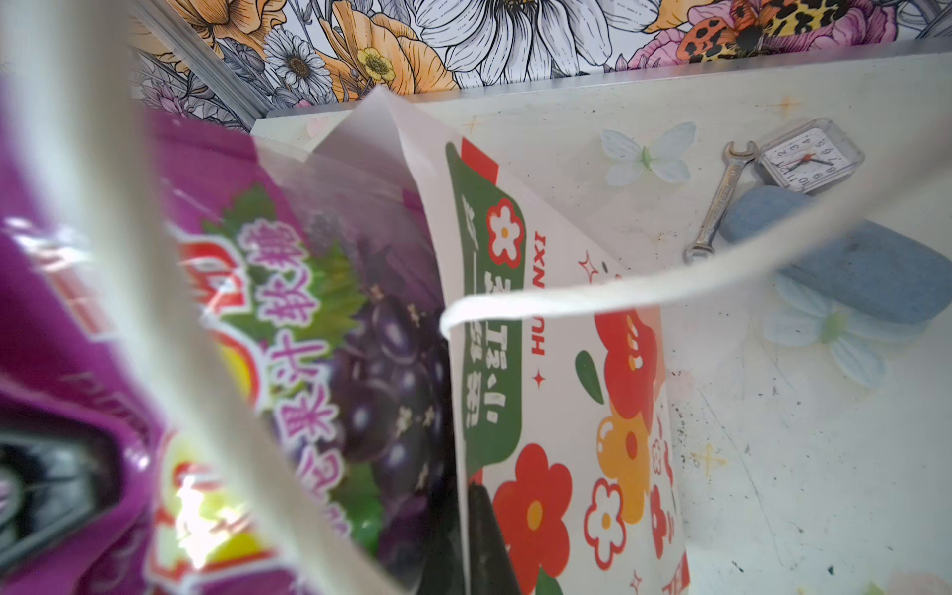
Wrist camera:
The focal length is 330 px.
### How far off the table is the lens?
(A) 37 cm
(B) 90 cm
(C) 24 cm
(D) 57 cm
(A) 37 cm

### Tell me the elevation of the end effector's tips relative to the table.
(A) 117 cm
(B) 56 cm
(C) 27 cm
(C) 27 cm

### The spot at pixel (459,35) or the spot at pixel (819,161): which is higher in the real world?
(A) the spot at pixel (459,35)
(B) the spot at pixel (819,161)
(A) the spot at pixel (459,35)

